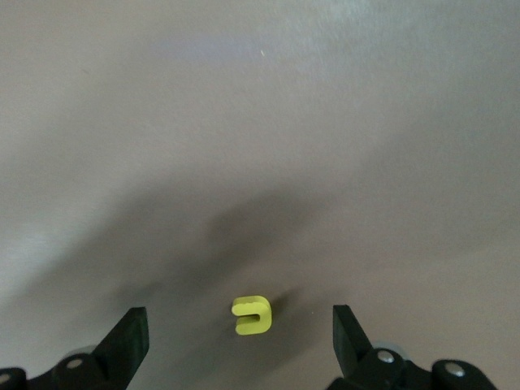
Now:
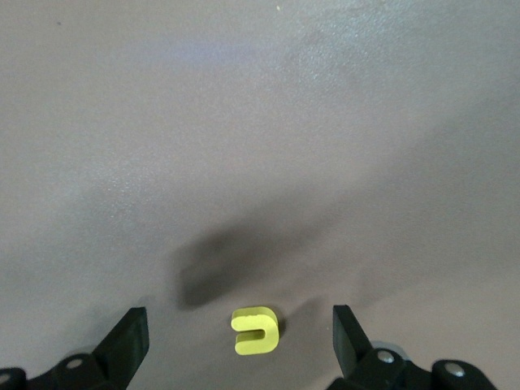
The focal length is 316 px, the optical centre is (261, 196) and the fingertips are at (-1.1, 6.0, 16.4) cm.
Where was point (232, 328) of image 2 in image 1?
[232, 313]
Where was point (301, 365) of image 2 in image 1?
[291, 343]
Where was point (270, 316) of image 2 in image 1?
[264, 303]
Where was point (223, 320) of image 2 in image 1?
[225, 303]
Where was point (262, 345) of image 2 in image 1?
[257, 327]
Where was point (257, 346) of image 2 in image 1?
[254, 328]
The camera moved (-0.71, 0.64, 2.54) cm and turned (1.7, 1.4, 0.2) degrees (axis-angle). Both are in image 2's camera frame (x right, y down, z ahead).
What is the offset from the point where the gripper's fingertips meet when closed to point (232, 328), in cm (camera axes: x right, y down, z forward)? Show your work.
Match in image 1: (232, 313)
Lens distortion: small
Corrected for the turn = (232, 313) rotated by (-1.7, -1.4, -0.2) degrees = (224, 324)
Parallax in x = 224 − 232 = -8 px, too small to triangulate
Estimated depth ≈ 17.2 cm
Right of the camera = (x − centre x) × depth / focal length = (232 − 261) × 17.2 / 316 = -1.6 cm
Down from the camera = (y − centre y) × depth / focal length = (328 − 196) × 17.2 / 316 = 7.2 cm
From the fingertips = (right, down, depth) − fingertips = (-1.6, 7.2, 17.2) − (-1.1, 6.0, 16.4) = (-0.5, 1.2, 0.8) cm
Is that point where the fingertips would close? maybe
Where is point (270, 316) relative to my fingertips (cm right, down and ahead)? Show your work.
Match in image 1: (264, 303)
Lens distortion: small
Corrected for the turn = (264, 303) rotated by (-1.7, -1.4, -0.2) degrees = (257, 314)
Parallax in x = 257 − 270 = -13 px
Pixels from centre = 257 − 261 = -4 px
Depth = (focal length × move right − pixels from centre × move ahead) / parallax = (316 × (-0.71) − (-4) × 2.54) / (-13) = (-224.36 − (-10.16)) / (-13) = -214.2 / (-13) = 16.5 cm
Right of the camera = (x − centre x) × depth / focal length = (270 − 261) × 16.5 / 316 = 0.5 cm
Down from the camera = (y − centre y) × depth / focal length = (316 − 196) × 16.5 / 316 = 6.3 cm
From the fingertips = (right, down, depth) − fingertips = (0.5, 6.3, 16.5) − (-1.1, 6.0, 16.4) = (1.6, 0.3, 0.1) cm
Is that point where the fingertips would close? yes
